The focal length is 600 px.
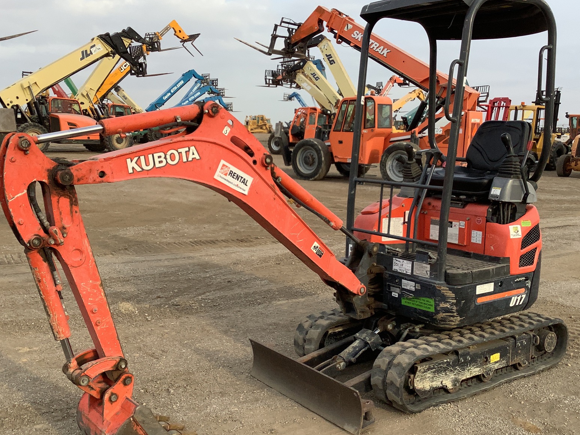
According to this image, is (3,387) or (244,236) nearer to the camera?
(3,387)

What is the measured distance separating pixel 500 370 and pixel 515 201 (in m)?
1.39

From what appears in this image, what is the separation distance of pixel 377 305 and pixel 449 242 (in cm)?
90

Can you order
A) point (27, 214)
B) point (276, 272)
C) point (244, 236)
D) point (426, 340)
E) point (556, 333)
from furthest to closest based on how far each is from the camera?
point (244, 236) > point (276, 272) > point (556, 333) > point (426, 340) > point (27, 214)

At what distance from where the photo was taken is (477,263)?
477cm

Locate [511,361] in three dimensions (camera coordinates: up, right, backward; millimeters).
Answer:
(-1165, 1791, -4824)

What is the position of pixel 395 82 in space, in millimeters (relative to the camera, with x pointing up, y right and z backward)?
(5603, 4383, -25165)

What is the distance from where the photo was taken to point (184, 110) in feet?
12.5

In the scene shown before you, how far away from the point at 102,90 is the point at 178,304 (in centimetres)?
2122

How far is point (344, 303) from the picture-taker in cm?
487

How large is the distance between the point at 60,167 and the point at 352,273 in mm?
2305

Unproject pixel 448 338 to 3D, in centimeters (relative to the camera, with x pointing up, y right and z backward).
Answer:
(-92, 121, -455)

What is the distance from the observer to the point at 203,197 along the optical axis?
1428cm

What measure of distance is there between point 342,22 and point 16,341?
14924 millimetres

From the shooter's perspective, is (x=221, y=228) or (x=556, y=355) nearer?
(x=556, y=355)

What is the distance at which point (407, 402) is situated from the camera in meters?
4.21

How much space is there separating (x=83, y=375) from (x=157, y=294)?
3.65 metres

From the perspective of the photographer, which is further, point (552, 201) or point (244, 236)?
point (552, 201)

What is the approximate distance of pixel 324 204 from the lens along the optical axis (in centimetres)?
1457

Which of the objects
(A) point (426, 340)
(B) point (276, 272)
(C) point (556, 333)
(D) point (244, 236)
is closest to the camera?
(A) point (426, 340)

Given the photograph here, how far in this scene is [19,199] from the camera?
10.4 ft

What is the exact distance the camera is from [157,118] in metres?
3.74

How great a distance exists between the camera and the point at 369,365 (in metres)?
5.09
